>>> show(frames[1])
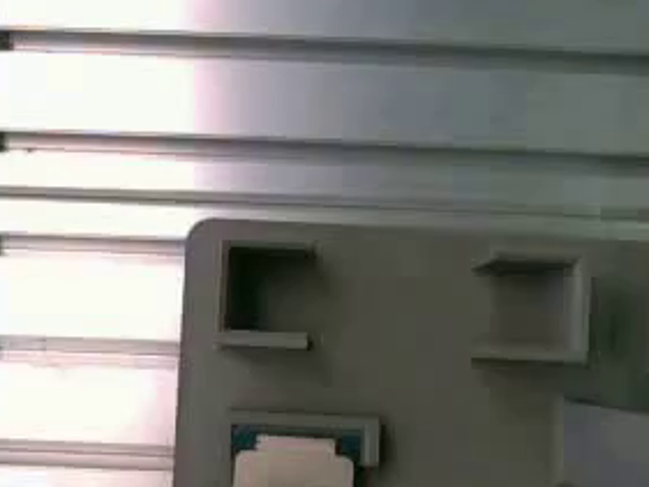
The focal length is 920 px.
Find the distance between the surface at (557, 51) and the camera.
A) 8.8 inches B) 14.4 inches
B)

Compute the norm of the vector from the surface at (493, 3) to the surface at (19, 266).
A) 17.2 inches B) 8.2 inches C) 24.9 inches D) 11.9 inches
B)

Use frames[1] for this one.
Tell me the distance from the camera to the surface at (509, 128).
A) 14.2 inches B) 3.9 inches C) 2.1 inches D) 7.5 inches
A)

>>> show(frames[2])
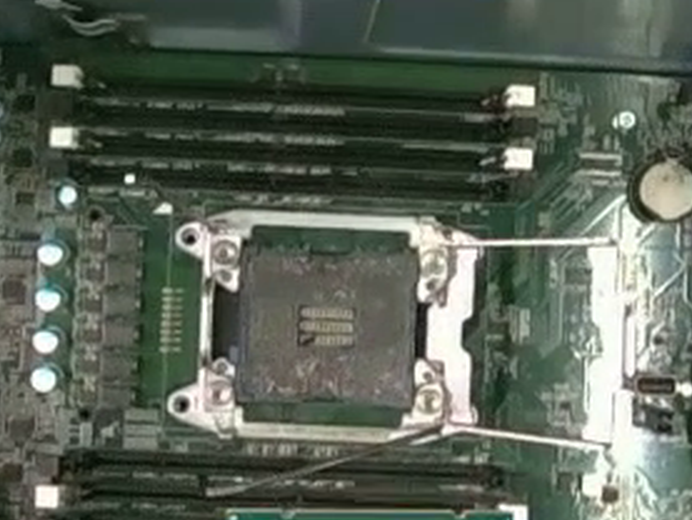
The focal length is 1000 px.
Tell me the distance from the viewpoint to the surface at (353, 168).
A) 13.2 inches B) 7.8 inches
A)

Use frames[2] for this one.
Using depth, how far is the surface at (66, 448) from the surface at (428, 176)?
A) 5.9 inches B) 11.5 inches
A)

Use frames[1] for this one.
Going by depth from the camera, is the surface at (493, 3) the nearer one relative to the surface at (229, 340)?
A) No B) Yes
A)

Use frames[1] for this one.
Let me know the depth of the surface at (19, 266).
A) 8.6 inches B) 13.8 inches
B)

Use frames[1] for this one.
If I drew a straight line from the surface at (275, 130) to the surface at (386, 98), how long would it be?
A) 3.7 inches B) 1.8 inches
B)

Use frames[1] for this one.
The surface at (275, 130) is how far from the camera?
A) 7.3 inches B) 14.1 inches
B)

